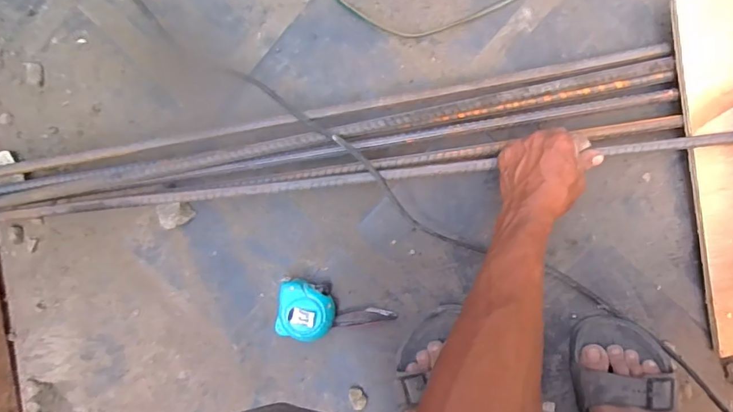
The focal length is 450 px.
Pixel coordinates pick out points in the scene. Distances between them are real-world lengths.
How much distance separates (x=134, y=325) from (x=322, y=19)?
0.464 meters

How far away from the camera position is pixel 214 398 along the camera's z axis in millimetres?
619

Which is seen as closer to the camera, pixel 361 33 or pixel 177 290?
pixel 361 33

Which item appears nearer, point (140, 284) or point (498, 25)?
point (498, 25)

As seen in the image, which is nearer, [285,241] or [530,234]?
[530,234]

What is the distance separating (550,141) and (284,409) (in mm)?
326

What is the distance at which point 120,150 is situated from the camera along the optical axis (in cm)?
54.6

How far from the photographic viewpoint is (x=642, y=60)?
470 millimetres

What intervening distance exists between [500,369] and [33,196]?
0.538 meters

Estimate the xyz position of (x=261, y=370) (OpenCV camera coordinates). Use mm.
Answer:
(-133, 214, 602)

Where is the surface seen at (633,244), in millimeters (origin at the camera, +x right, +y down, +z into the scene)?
(323, 46, 517)

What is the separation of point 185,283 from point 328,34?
367 millimetres

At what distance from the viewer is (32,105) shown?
631mm

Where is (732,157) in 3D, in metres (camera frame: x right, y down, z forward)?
(0.396, -0.053, 0.452)

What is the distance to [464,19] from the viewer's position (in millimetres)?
533

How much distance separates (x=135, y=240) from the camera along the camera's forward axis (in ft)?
2.060

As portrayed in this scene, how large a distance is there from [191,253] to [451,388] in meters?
0.438

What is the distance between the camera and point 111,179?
21.28 inches

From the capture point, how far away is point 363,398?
58.4cm

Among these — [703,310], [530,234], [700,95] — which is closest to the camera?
[530,234]

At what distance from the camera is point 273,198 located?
1.914ft

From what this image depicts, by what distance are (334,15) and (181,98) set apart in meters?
0.229

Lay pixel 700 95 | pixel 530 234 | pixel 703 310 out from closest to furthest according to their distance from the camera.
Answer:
pixel 530 234 → pixel 700 95 → pixel 703 310
